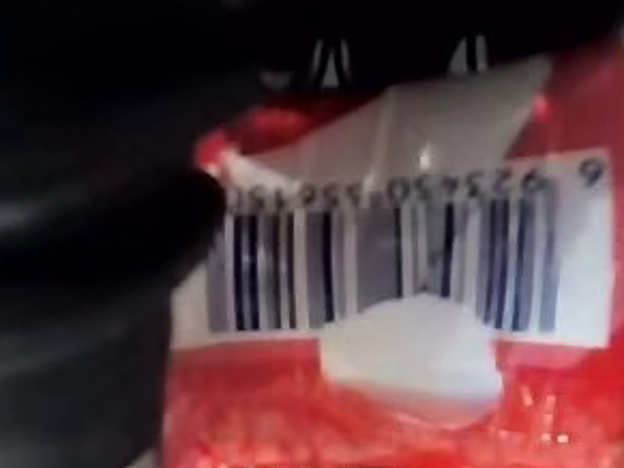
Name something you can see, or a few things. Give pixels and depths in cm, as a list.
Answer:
- red can [464, 284]: 8.3 cm

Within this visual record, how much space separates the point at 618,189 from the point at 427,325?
0.086 ft

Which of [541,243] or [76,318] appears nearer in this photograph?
[76,318]

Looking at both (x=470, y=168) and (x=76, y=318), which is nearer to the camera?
(x=76, y=318)

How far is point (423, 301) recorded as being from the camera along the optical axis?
8.4cm

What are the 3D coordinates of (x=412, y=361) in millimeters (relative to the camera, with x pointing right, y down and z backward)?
(13, 16, -83)

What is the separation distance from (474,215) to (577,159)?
0.013m

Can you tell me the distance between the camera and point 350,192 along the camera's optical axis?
87mm

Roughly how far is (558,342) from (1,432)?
0.064m

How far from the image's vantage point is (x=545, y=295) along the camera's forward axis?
8.1 cm

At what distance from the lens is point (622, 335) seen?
79 millimetres

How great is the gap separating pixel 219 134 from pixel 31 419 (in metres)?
0.045

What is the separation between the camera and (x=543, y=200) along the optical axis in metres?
0.082

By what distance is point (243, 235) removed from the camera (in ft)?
0.285

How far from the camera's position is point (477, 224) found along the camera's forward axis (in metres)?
0.084

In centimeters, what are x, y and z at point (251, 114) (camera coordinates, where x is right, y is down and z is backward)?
(-0.8, -1.6, -9.1)

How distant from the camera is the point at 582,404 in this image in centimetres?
8.2
